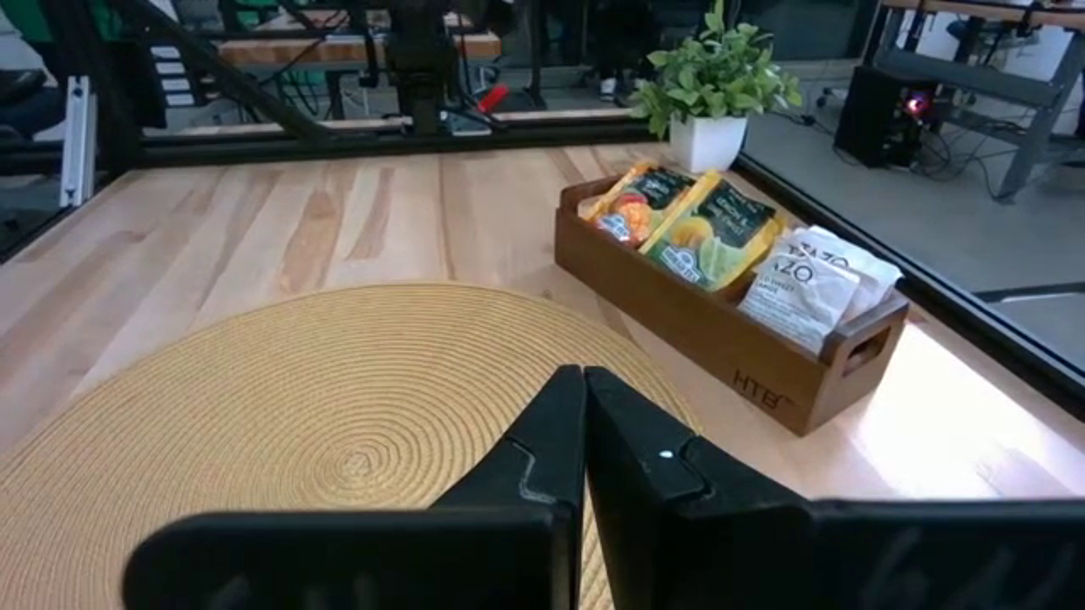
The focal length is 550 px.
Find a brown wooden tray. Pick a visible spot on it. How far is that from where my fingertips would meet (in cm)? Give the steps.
Where the fingertips would meet: pixel (593, 398), depth ≈ 10.9 cm
Brown wooden tray: pixel (801, 387), depth ≈ 29.4 cm
Ahead = object depth - fingertip depth = 29.4 - 10.9 = 18.5 cm
Right of the fingertips ≈ 13.0 cm
Down from the fingertips ≈ 2.6 cm
Straight-line distance = √(ahead² + right² + down²) = √(18.5² + 13.0² + 2.6²) = 22.8 cm
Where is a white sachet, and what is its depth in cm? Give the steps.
Position in the image: (801, 293)
Edge pixels: (759, 270), (840, 316)
Apparent size = √((840 - 759)² + (316 - 270)²) = 93 px
Real size ≈ 5.0 cm
Depth = focal length · real size / apparent size = 550 · 5.0 / 93 = 29.6 cm
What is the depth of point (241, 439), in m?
0.30
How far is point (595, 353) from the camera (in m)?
0.36
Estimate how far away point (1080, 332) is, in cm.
186.9
